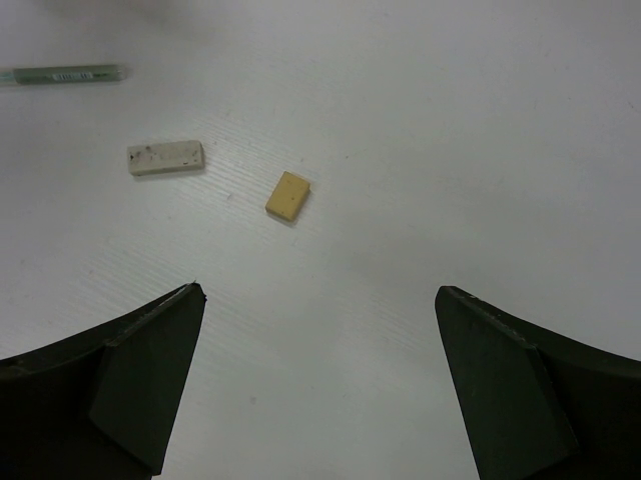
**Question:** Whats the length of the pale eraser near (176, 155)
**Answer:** 2 inches

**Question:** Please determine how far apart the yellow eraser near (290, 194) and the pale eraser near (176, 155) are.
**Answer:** 4 inches

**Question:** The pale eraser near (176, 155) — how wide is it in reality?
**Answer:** 1 inch

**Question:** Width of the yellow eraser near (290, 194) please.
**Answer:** 1 inch

